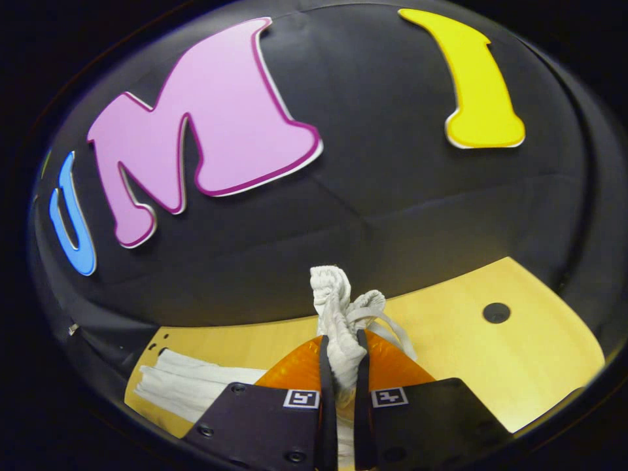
### Can you tell if the spot at x=176, y=232 is closer to the camera than the spot at x=443, y=131? Return a boolean.
false

### Can you tell if the spot at x=212, y=108 is closer to the camera than the spot at x=500, y=209? Return a boolean.
true

### Estimate how far from the lens the spot at x=504, y=160 is.
The spot at x=504, y=160 sits about 0.257 m away.

### From this vantage point, how far off is the spot at x=405, y=139?
It's 0.263 m away.

### Measure the spot at x=176, y=232 to the spot at x=500, y=209, straight line.
approx 0.688 m

### Estimate how far from the lens the spot at x=227, y=180 is.
The depth is 0.298 m.

